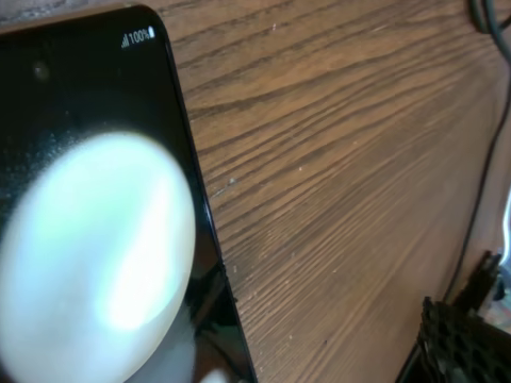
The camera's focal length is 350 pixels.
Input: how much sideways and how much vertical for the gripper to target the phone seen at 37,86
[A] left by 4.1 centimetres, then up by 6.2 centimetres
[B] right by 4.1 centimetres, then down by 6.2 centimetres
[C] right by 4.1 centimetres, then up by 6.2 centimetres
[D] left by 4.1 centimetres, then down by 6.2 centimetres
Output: [A] left by 4.1 centimetres, then up by 6.2 centimetres
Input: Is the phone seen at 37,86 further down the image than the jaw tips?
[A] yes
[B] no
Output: [B] no
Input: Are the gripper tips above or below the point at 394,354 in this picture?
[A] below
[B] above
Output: [B] above
